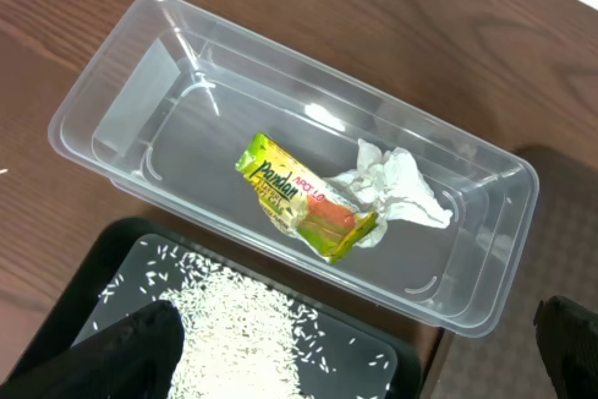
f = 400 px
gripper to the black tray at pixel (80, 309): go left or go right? left
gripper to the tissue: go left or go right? right
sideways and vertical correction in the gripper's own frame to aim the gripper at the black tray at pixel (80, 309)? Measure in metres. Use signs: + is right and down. -0.215, 0.153
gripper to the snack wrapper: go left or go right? left
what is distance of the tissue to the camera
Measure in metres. 0.340
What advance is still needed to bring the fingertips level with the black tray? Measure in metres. 0.159
